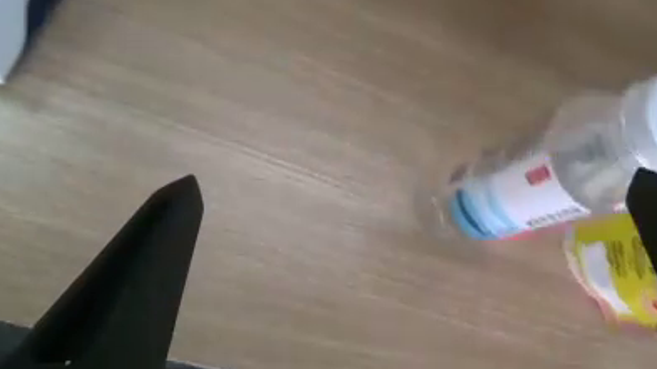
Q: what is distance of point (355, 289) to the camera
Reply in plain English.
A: From the viewpoint of this photo, point (355, 289) is 357 mm away.
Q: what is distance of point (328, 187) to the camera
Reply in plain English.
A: From the viewpoint of this photo, point (328, 187) is 364 mm away.
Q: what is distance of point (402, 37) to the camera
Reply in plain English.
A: From the viewpoint of this photo, point (402, 37) is 398 mm away.
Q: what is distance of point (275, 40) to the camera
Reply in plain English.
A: From the viewpoint of this photo, point (275, 40) is 371 mm away.
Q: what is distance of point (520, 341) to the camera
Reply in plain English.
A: From the viewpoint of this photo, point (520, 341) is 382 mm away.
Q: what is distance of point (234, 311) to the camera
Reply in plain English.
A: From the viewpoint of this photo, point (234, 311) is 335 mm away.
